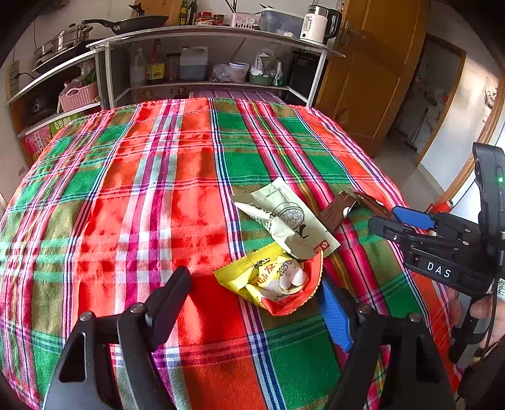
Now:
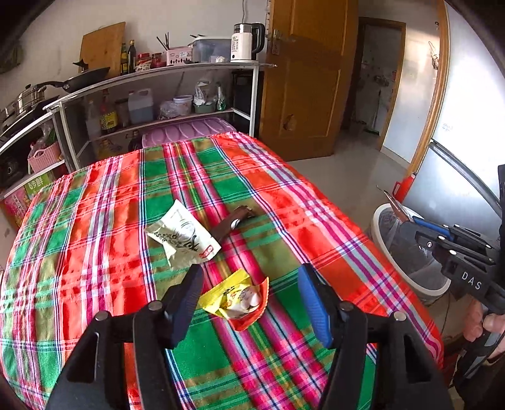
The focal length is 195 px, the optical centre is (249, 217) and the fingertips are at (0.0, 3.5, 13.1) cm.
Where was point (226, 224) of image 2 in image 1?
[336, 210]
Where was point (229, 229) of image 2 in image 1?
[341, 216]
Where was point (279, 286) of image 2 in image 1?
[387, 292]
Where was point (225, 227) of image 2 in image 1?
[336, 213]
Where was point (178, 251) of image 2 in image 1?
[296, 234]
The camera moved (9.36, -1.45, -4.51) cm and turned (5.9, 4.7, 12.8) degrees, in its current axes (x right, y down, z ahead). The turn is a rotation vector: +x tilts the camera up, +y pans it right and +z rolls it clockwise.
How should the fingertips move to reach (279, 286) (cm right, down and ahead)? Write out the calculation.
In image 1: (387, 292)
Lens distortion: too large to triangulate
Depth by eye: about 17.6 cm
Right of the camera: about 2.8 cm
Down from the camera: about 6.6 cm
From the fingertips = (right, down, depth) - fingertips = (2.8, 6.6, 17.6) - (0.0, 3.5, 13.1) = (2.8, 3.1, 4.5) cm
Would the fingertips close on that exact spot? no
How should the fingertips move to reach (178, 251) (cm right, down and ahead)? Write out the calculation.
In image 1: (296, 234)
Lens distortion: small
Without the rotation = (296, 234) rotated by (-5.9, -4.7, -12.8) degrees = (285, 245)
Shift in x = 285 - 178 = 107 px
Pixels from centre = 285 - 249 = 36 px
Depth = (focal length * move right - pixels from centre * move ahead) / shift = (195 * 9.36 - 36 * (-4.51)) / 107 = (1825.2 - (-162.36)) / 107 = 1987.56 / 107 = 18.6 cm
Right of the camera: about -7.2 cm
Down from the camera: about 3.4 cm
From the fingertips = (right, down, depth) - fingertips = (-7.2, 3.4, 18.6) - (0.0, 3.5, 13.1) = (-7.2, -0.1, 5.5) cm
Would the fingertips close on that exact spot? no
